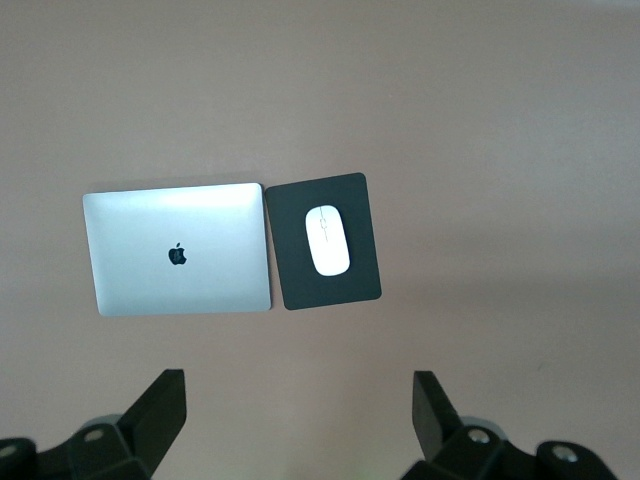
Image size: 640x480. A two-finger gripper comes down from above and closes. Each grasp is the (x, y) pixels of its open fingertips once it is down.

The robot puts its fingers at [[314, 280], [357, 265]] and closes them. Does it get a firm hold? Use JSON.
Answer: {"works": false, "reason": "slips"}

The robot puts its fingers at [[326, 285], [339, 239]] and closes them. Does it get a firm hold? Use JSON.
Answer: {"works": false, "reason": "finger_hits_object"}

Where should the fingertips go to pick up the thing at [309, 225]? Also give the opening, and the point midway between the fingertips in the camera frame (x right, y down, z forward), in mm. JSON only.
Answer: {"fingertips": [[304, 245], [351, 235]], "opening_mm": 78, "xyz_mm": [8, -6, 630]}

